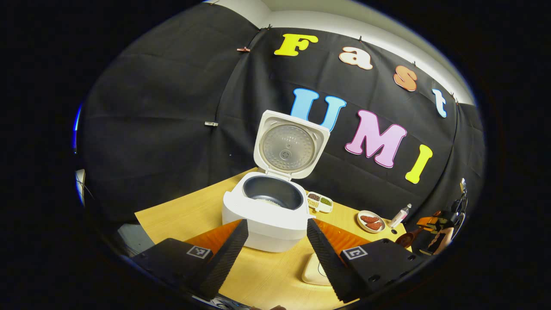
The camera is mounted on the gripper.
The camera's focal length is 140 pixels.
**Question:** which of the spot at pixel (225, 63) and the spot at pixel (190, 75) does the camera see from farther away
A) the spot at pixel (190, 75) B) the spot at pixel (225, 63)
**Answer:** B)

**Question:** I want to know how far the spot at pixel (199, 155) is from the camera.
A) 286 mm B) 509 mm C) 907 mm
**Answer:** C)

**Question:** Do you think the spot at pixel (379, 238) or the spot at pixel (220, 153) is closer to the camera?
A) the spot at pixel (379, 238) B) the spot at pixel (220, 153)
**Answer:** A)

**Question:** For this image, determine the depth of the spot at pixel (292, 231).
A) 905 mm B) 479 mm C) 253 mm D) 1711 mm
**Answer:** C)

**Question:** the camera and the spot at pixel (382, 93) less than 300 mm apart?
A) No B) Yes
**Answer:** A)

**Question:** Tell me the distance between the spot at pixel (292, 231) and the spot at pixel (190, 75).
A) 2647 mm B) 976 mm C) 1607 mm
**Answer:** B)

